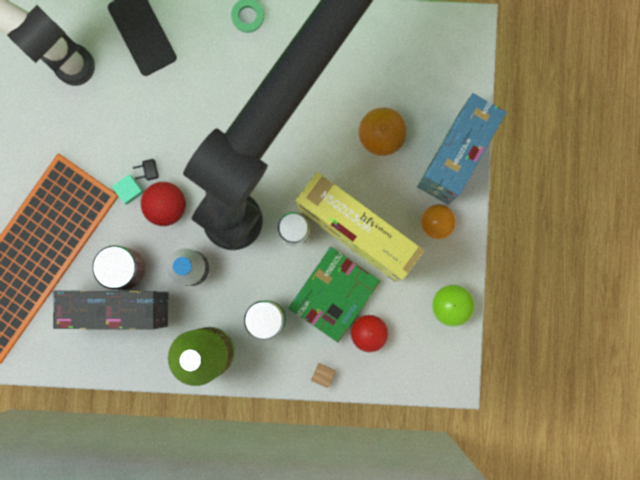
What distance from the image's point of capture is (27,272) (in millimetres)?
2290

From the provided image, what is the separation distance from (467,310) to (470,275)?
0.283 feet

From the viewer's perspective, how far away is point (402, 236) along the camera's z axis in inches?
79.92

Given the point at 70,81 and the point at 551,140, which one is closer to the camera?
the point at 70,81

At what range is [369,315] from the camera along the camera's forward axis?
225.9cm

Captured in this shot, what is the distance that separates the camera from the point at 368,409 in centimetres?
300.9

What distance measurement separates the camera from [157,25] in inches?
91.16

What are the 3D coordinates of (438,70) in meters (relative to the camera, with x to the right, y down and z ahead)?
(0.208, -0.297, 2.316)

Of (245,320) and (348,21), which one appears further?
(245,320)

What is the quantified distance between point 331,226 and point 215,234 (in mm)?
215

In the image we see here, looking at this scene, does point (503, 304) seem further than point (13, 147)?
Yes

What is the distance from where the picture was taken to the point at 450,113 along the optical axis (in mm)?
2312

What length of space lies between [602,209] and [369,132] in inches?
38.26

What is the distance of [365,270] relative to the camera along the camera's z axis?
227.6 centimetres

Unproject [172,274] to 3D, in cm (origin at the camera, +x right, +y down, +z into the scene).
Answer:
(-24.3, 5.7, 217.6)

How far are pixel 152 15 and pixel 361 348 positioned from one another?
68.8cm

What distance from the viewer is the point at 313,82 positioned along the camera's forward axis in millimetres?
1808
